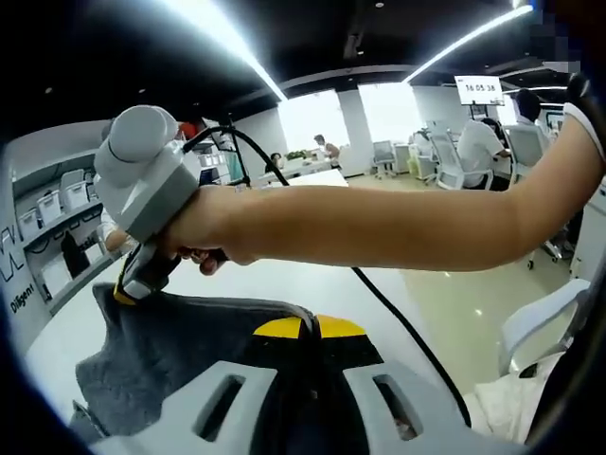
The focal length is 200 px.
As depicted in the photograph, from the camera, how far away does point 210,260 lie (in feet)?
0.476

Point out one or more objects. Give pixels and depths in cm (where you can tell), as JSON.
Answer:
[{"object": "towel", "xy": [161, 355]}, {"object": "black cable", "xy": [401, 317]}, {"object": "white chair", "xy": [544, 318]}, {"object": "table", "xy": [285, 284], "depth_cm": 26.5}]

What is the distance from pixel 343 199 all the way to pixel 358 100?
19.172ft

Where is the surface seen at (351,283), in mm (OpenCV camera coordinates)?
(55, 69, 234)

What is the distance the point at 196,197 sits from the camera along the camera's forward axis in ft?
0.374

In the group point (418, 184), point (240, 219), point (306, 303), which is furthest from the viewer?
point (418, 184)

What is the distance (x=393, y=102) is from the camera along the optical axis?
4461 mm

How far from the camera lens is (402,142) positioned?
4.750 meters

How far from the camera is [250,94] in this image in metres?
3.914

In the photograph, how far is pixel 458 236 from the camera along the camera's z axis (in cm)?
10.1

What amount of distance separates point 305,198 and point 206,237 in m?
0.063

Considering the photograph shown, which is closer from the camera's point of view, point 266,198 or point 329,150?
point 266,198

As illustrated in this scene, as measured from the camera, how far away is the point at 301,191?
0.112 meters

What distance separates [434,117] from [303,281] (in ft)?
21.394

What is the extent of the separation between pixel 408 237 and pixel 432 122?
645.6 cm

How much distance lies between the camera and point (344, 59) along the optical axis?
3.270m

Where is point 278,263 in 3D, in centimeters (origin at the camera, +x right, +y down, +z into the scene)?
(-4.6, 6.0, 32.6)

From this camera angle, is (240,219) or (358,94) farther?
(358,94)
